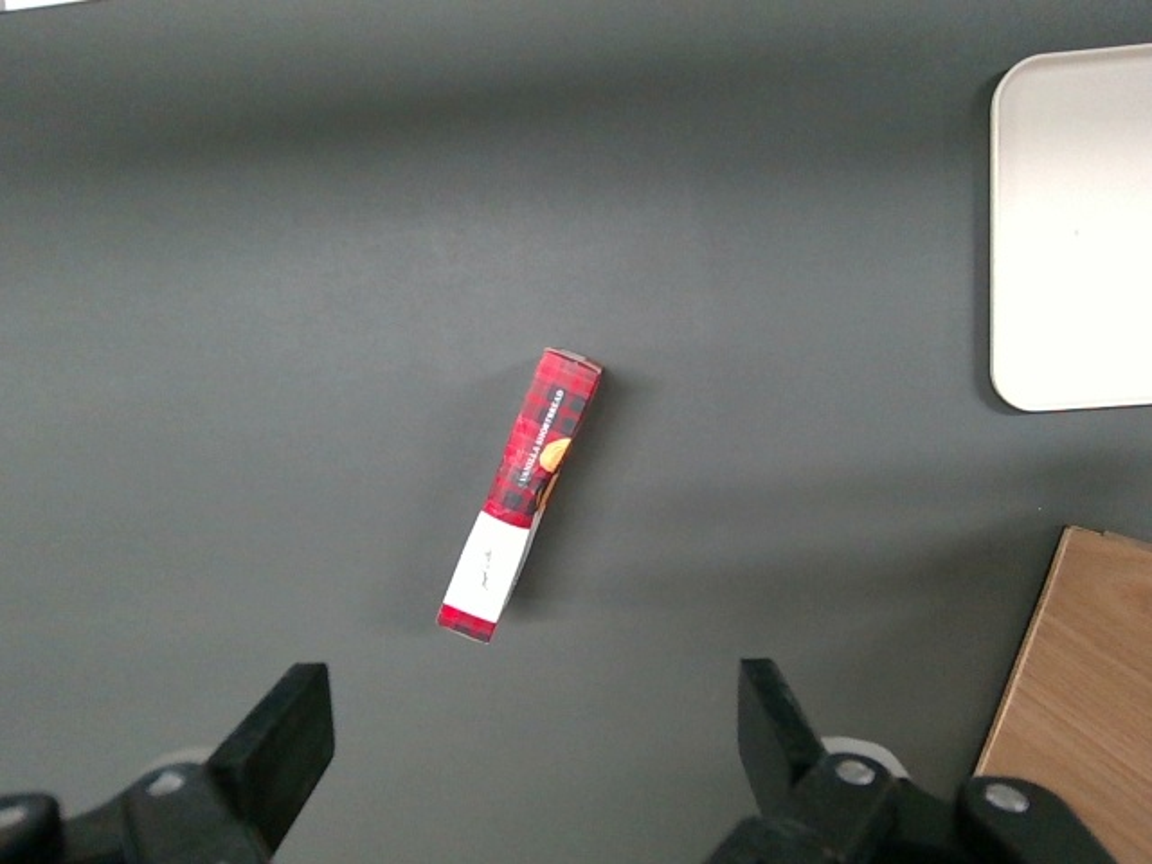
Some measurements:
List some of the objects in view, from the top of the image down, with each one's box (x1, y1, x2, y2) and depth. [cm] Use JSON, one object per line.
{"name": "white plastic tray", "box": [990, 45, 1152, 410], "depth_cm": 51.4}
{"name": "red plaid box", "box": [437, 349, 603, 643], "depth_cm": 48.5}
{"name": "brown wooden box", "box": [977, 527, 1152, 864], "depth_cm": 49.9}

